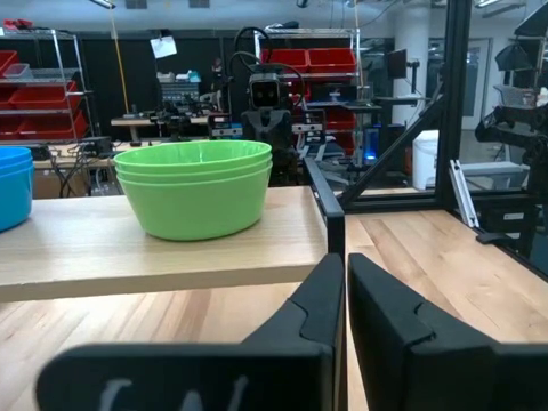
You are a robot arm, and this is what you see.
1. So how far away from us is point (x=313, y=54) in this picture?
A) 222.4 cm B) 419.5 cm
B
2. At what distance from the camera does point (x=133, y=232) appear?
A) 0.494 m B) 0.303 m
B
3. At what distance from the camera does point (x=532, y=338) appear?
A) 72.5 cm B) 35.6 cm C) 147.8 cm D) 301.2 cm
B
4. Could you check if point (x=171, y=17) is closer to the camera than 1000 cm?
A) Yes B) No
A
